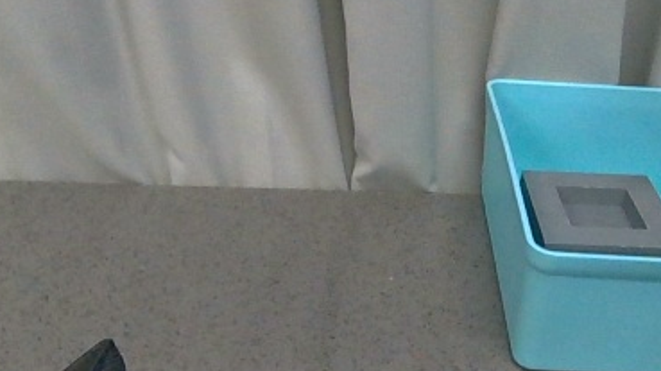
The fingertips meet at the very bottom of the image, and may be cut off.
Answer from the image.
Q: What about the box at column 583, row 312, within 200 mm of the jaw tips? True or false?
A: false
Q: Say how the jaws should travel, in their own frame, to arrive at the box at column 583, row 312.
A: right: 130 mm, down: 190 mm, forward: 263 mm
